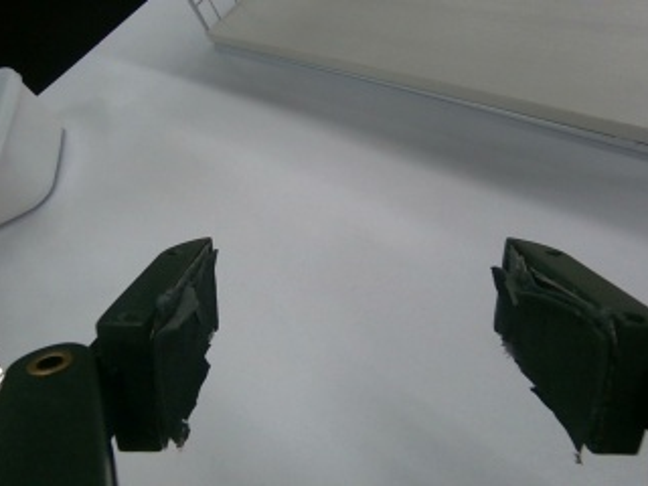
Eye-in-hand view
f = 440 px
(1) Find the distance between the spot at pixel <499, 408> and the camera. Give it in millimetres.
Solution: Looks like 176 mm.
(2) Work out how far the spot at pixel <314, 136> is from the spot at pixel <438, 389>. Give it in millimetres.
Solution: Roughly 178 mm.
(3) Distance of the spot at pixel <219, 102> relative to the spot at pixel <35, 41> in millimetres?
Solution: approx 744 mm
(4) Verify: the spot at pixel <290, 215> has smaller depth from the camera than the spot at pixel <438, 389>.
Solution: no
(5) Estimate how far from the lens the spot at pixel <375, 375> is. Give it in millimetres.
Solution: It's roughly 199 mm from the lens.
(6) Of the two, the spot at pixel <314, 136> and the spot at pixel <35, 41>, which is closest to the camera?
Solution: Should be the spot at pixel <314, 136>.
